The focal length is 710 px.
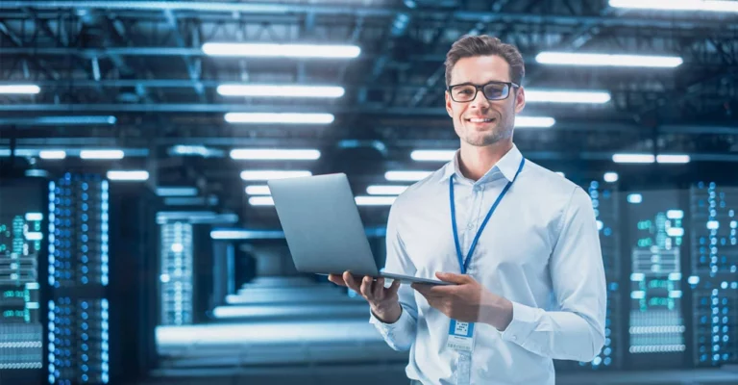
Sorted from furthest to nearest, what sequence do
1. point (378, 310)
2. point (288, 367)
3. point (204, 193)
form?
point (204, 193) → point (288, 367) → point (378, 310)

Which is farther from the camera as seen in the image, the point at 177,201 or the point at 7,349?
the point at 177,201

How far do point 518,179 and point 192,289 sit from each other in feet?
34.5

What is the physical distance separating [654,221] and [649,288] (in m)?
0.61

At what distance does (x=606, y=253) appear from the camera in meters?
6.45

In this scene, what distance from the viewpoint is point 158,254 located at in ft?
24.8

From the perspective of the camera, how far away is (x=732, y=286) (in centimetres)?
620

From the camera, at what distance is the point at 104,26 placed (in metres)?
8.88

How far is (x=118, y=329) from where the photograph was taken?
6.64 m

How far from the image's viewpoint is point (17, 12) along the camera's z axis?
911 centimetres

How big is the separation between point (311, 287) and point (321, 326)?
18064 millimetres

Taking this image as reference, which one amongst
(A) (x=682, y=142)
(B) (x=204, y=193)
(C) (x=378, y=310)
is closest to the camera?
(C) (x=378, y=310)

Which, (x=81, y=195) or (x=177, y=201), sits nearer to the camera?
(x=81, y=195)

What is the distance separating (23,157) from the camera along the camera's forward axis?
724cm

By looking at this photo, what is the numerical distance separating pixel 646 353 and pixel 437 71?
6026mm

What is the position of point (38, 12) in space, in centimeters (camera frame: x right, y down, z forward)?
(-412, -224, 885)

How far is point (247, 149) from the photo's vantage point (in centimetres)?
1223

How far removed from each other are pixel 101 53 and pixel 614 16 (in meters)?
6.44

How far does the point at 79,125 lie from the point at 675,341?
949 centimetres

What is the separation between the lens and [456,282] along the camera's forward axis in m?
1.27

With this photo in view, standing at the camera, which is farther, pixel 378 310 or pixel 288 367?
pixel 288 367

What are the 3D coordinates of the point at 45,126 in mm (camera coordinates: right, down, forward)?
(-5048, -1028, 11062)

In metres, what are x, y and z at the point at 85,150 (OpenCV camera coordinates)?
(-5.06, -0.74, 12.62)
